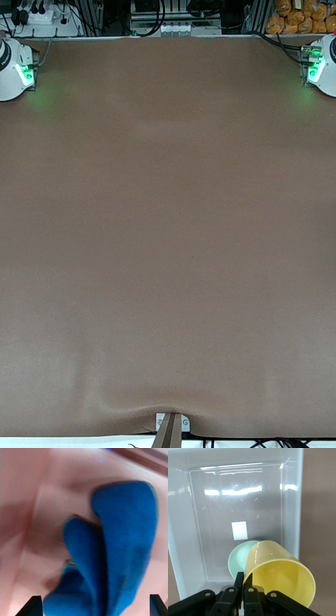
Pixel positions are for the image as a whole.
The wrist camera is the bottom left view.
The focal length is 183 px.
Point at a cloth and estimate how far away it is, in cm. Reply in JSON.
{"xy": [117, 549], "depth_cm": 16.8}
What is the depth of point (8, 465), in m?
0.133
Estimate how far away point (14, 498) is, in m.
0.160
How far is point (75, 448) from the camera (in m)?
0.188
